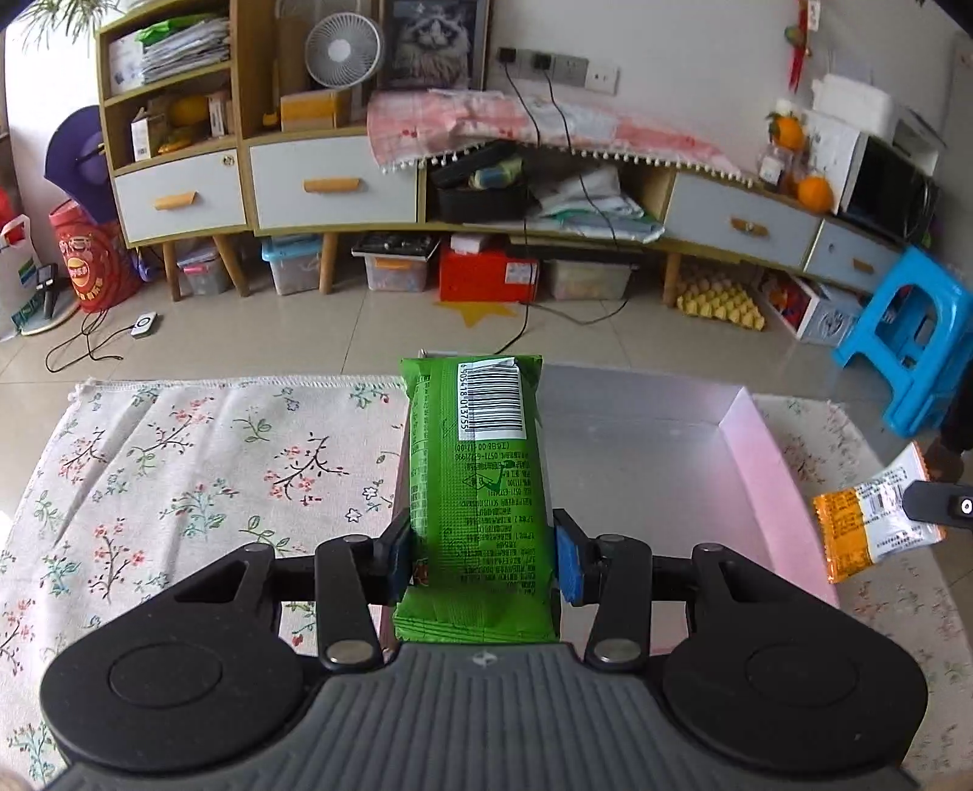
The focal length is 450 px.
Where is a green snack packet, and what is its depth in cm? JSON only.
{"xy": [478, 487], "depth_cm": 13.3}
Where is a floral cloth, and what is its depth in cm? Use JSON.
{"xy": [182, 462], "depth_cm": 26.1}
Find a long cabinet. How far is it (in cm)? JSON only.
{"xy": [334, 182], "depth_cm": 79.9}
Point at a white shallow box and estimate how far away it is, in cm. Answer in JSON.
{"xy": [748, 439], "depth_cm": 29.6}
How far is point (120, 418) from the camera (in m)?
0.278
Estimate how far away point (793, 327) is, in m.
1.114
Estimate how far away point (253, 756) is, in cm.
3.6
